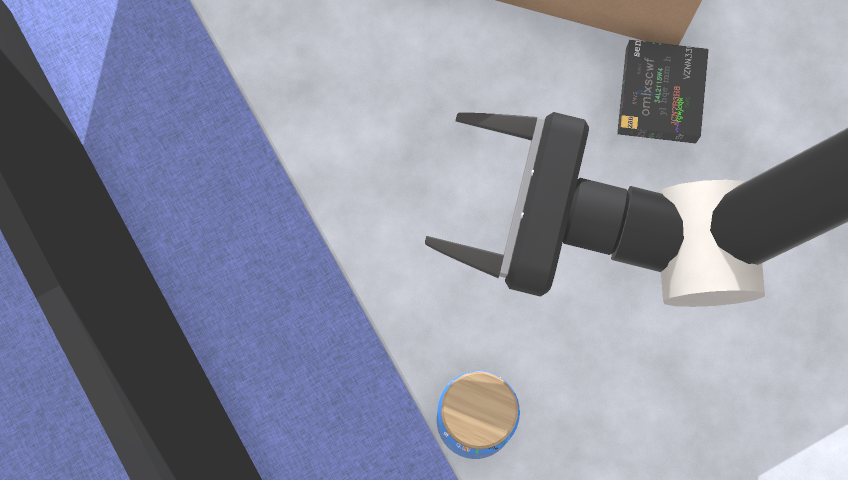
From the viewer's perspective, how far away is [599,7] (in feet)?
4.361

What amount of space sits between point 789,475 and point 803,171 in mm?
327

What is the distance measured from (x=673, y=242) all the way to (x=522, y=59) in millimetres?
289

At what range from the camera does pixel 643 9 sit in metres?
1.305

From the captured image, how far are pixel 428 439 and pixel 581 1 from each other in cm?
85.0

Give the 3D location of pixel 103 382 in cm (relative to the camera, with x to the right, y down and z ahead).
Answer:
(-23.7, 10.5, 113.5)

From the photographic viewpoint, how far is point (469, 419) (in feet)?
3.934

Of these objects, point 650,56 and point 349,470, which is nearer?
point 650,56

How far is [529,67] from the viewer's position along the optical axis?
1372 mm

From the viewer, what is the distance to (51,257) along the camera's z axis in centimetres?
118.7

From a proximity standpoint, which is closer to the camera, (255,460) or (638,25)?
(638,25)

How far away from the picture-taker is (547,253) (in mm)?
1155

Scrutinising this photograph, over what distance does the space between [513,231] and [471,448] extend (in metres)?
0.176

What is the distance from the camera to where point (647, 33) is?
1.357m

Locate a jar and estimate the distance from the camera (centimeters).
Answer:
(477, 414), 120.0 centimeters

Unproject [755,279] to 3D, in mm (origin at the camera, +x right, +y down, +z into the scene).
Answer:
(249, 30, 1153)

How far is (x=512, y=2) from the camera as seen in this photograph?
1377mm
